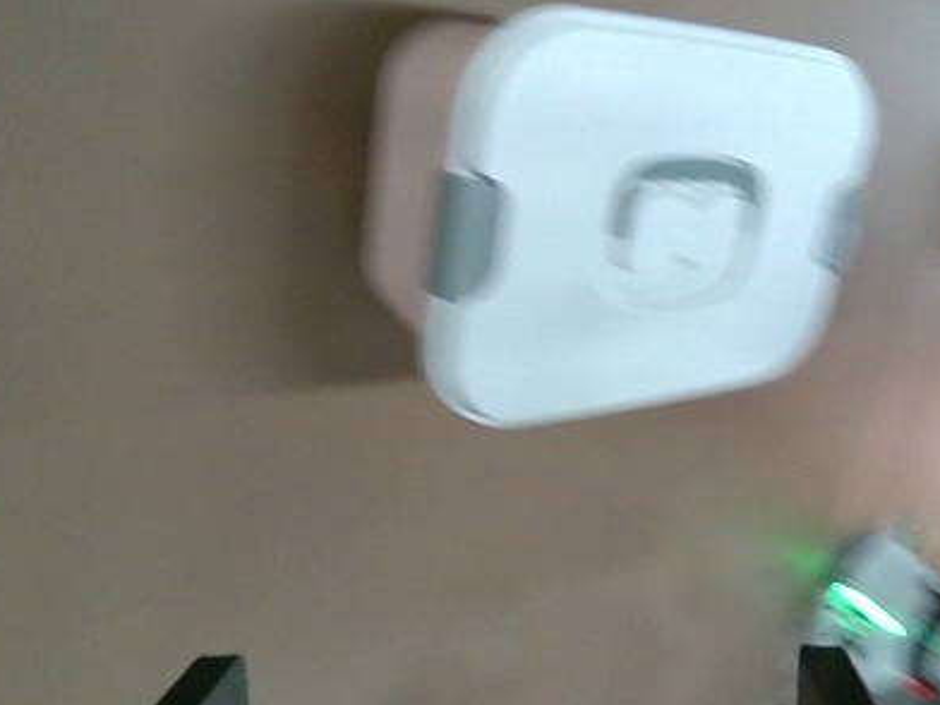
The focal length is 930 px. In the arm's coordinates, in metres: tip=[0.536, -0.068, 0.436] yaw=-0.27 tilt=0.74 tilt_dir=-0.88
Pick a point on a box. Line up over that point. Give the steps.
Box: pixel (629, 209)
Going straight down, the gripper lands at: (55, 125)
Error right in the picture ≈ 0.259 m
Error up in the picture ≈ -0.066 m
Picture right, in the arm's axes = (cos(yaw), sin(yaw)) = (cos(-0.27), sin(-0.27)) = (0.964, -0.267)
Picture up, in the arm's axes = (-sin(yaw), cos(yaw)) = (0.267, 0.964)
Move = error right * picture right + error up * picture up = 0.259 * (0.964, -0.267) + (-0.066) * (0.267, 0.964) = (0.232, -0.133) m
Target = tip + move = (0.536, -0.068) + (0.232, -0.133) = (0.768, -0.201) m
Distance to move = sqrt(0.232^2 + (-0.133)^2) = 0.267 m
Lined up before the move (within 0.02 m)? 0.267 >= 0.02, so no
